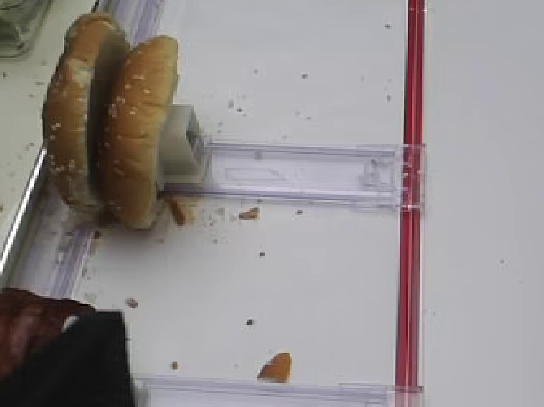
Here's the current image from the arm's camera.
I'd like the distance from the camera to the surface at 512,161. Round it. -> approx. 16 inches
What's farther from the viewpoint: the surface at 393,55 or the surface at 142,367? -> the surface at 393,55
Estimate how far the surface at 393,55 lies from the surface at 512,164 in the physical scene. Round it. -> approx. 4 inches
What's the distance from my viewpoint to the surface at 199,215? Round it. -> approx. 16 inches
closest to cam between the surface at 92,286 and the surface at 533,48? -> the surface at 92,286
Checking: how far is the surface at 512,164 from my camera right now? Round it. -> approx. 16 inches
